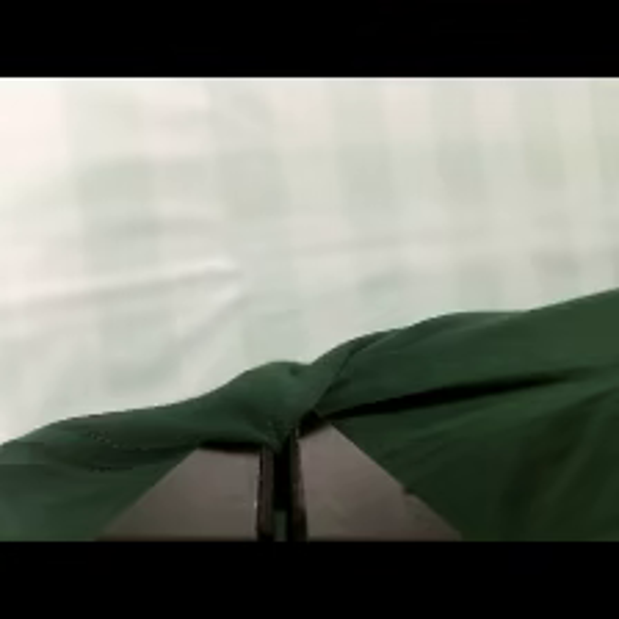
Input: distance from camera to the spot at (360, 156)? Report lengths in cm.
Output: 40.6
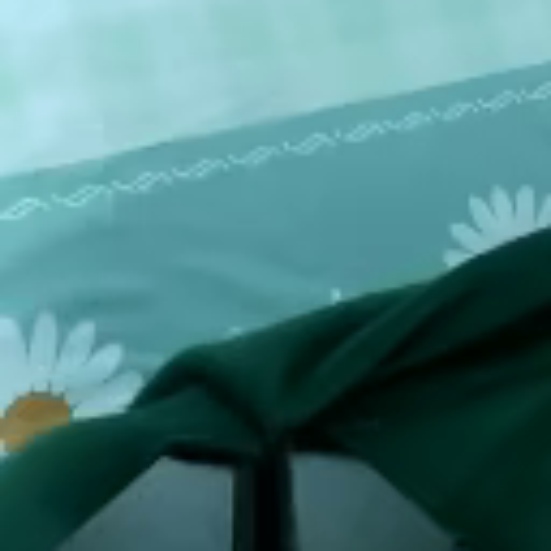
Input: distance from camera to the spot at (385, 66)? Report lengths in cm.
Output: 62.9
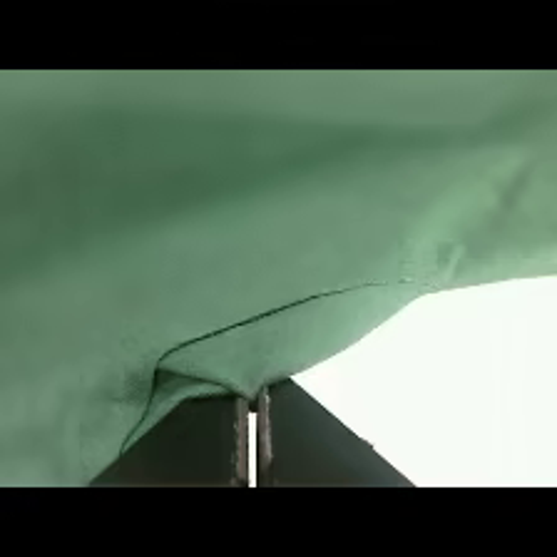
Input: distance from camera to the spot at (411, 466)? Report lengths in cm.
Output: 41.9
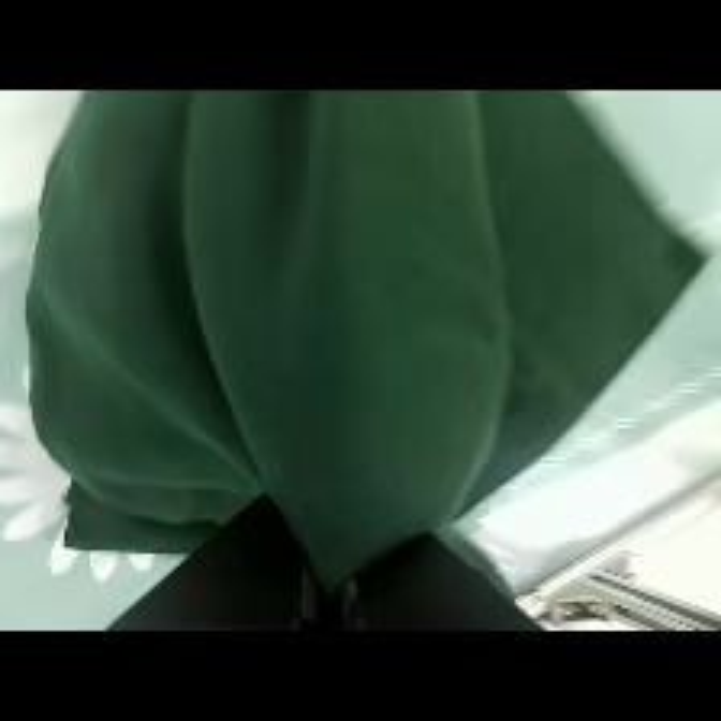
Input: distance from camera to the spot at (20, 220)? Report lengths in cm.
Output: 36.7
